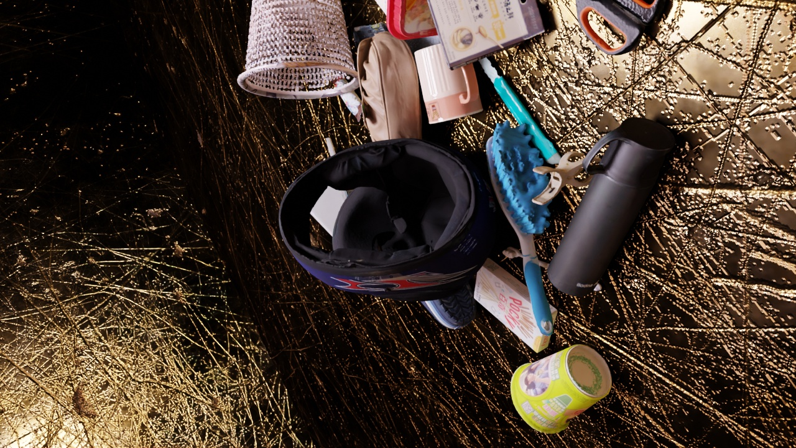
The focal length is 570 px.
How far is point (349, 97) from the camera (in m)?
1.137
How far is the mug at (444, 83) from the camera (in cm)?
82.2
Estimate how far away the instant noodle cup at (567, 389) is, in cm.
85.1
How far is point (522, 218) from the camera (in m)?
0.784
